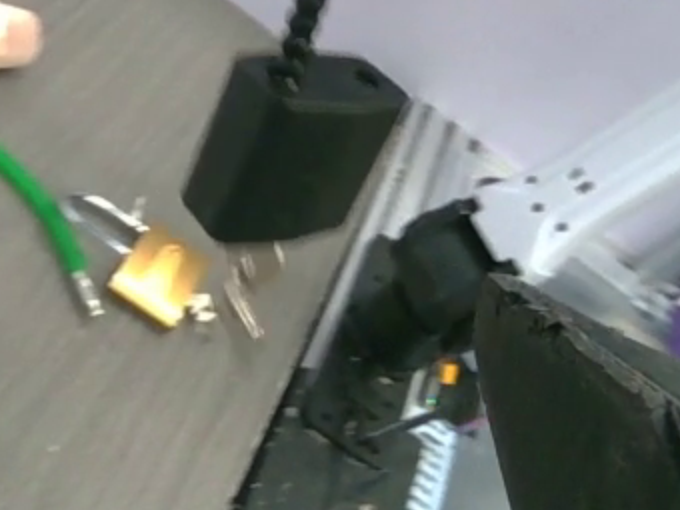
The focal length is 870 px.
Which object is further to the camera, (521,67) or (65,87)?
(521,67)

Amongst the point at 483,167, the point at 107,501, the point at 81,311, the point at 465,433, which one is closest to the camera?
the point at 107,501

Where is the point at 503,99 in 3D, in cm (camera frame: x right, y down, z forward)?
(15.8, -15.5, 86.5)

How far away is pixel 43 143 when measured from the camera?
0.59 meters

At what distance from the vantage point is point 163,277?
571 mm

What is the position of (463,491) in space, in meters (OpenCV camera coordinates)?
(0.085, 0.166, 0.645)

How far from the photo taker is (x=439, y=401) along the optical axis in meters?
0.68

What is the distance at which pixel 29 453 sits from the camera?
477mm

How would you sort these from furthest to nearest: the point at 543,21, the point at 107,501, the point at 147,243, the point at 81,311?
the point at 543,21 > the point at 147,243 > the point at 81,311 > the point at 107,501

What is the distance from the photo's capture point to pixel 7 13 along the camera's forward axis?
0.57 m

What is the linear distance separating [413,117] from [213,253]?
1.049ft

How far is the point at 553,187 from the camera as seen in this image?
53.7 cm

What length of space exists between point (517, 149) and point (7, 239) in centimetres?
54.5

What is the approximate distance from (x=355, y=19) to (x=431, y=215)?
0.33m

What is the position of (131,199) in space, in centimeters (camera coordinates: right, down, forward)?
(-15.1, -4.1, 61.0)

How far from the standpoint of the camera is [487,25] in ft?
2.68

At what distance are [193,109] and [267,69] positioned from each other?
572mm

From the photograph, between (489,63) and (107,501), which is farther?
(489,63)

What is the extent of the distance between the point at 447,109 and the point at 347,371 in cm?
36.3

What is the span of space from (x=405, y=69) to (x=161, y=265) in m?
0.40

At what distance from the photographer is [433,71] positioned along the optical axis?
2.833ft

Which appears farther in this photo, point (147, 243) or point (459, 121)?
point (459, 121)

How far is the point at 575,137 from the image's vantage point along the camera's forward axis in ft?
2.86
